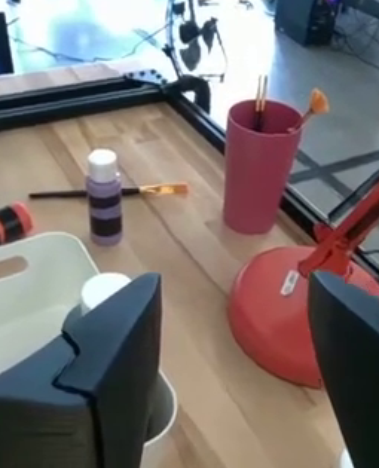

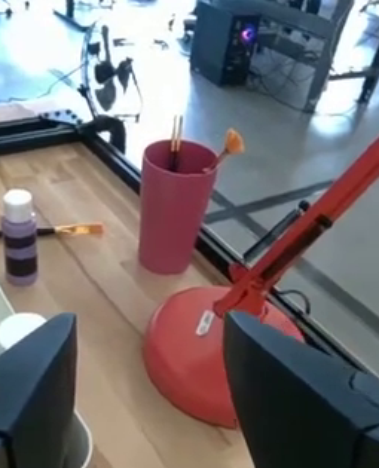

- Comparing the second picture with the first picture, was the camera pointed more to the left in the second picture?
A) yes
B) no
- B) no
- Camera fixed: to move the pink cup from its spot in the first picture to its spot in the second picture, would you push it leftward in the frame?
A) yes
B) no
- A) yes
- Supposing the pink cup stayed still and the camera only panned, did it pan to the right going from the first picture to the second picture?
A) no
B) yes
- B) yes
